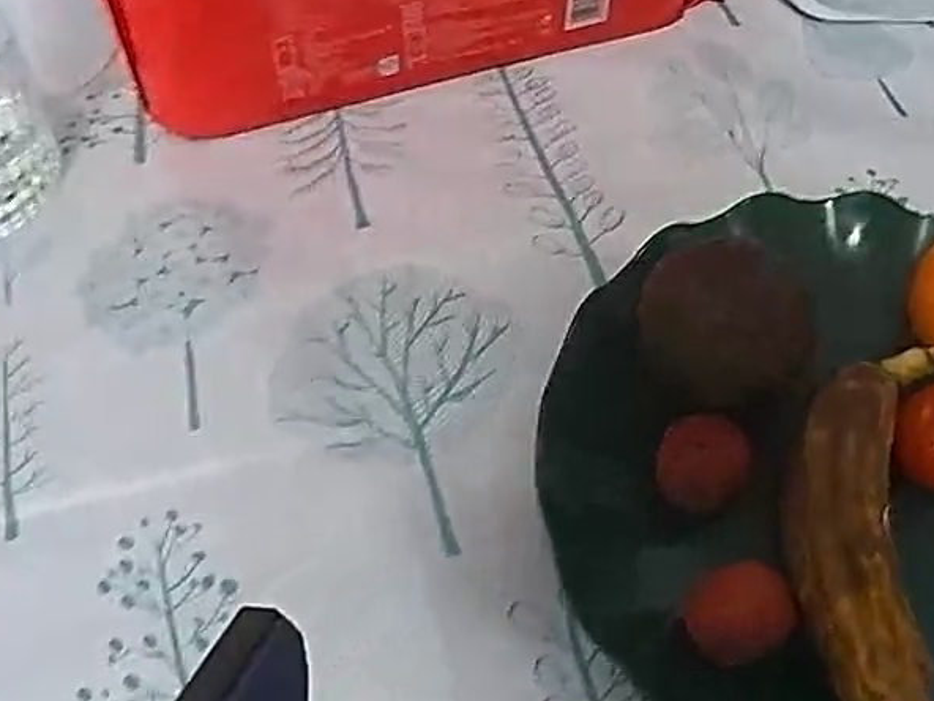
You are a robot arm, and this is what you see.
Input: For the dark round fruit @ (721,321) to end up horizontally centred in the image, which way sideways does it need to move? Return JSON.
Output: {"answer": "left"}
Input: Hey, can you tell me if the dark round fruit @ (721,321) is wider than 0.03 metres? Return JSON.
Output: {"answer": true}
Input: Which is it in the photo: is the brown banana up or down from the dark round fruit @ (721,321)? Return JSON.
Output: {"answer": "down"}
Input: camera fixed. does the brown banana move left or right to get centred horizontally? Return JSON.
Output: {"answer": "left"}
